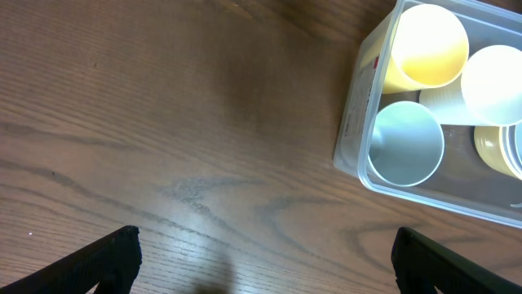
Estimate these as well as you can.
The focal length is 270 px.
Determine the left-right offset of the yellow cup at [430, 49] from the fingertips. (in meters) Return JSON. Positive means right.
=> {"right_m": 0.167}
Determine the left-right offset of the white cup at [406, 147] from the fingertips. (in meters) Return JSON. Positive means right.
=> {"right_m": 0.152}
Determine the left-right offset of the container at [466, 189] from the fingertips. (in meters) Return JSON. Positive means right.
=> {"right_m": 0.263}
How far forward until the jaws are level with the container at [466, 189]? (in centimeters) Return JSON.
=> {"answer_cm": 21.0}
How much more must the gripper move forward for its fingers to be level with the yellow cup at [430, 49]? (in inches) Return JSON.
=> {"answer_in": 8.2}
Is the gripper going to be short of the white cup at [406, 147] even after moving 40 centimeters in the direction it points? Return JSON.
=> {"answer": false}
